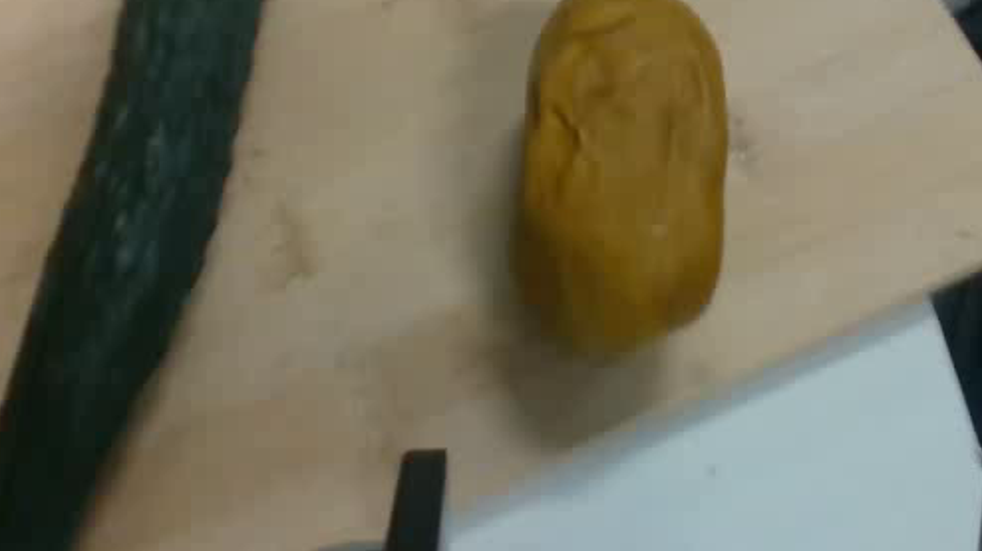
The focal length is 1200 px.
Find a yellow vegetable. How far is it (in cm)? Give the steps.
Location: (625, 98)
Endpoints: (525, 164), (723, 177)
Size in the image = sqrt((723 - 525)^2 + (177 - 164)^2) = 198 px
Physical size: about 4.5 cm
Distance from the camera = focal length * physical size / size in the image = 1200 * 4.5 / 198 = 27.3 cm
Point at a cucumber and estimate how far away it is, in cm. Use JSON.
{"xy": [140, 213], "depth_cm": 28.9}
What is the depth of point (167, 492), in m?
0.298
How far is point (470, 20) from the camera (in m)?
0.340
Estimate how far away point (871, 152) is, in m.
0.328
